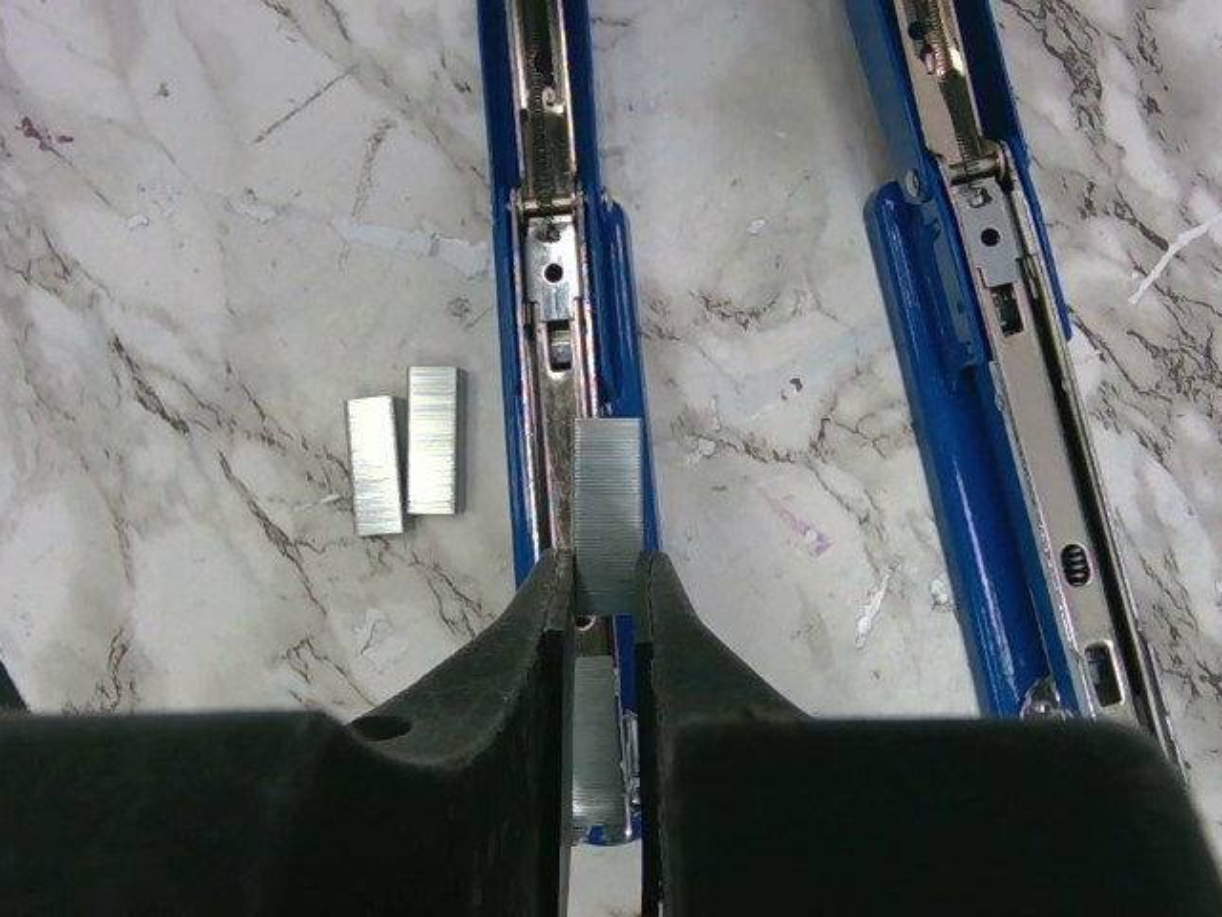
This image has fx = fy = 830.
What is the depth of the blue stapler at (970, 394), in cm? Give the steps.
Actual size ≈ 3.4 cm
Edges: (914, 409), (1071, 369)
Apparent size = sqrt((1071 - 914)^2 + (409 - 369)^2) = 162 px
Distance = focal length * actual size / apparent size = 830 * 3.4 / 162 = 17.4 cm
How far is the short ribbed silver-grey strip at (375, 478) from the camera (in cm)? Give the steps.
Actual size ≈ 3.3 cm
Edges: (370, 397), (380, 534)
Apparent size = sqrt((380 - 370)^2 + (534 - 397)^2) = 137 px
Distance = focal length * actual size / apparent size = 830 * 3.3 / 137 = 20.0 cm
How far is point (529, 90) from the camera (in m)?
0.176
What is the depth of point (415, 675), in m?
0.204
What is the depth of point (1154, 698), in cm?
17.0
